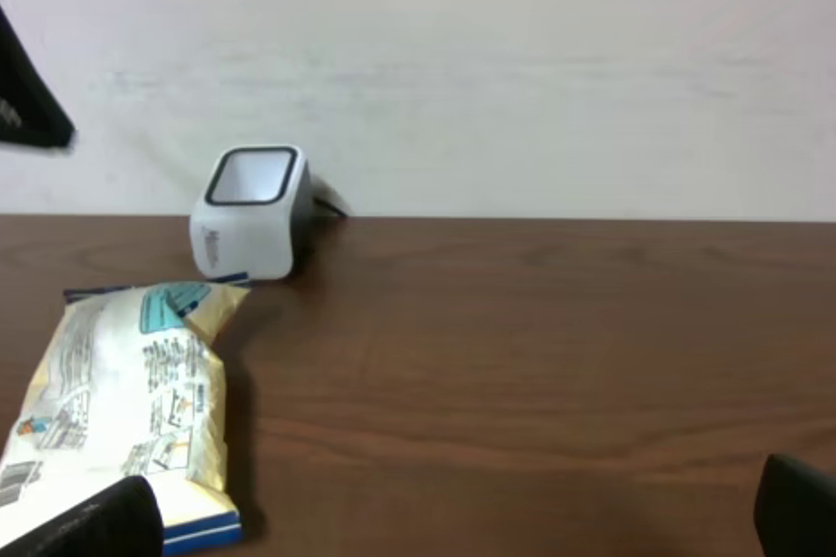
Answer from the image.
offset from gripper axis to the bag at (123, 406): left 171 millimeters, then down 103 millimeters
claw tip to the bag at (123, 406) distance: 271 millimeters
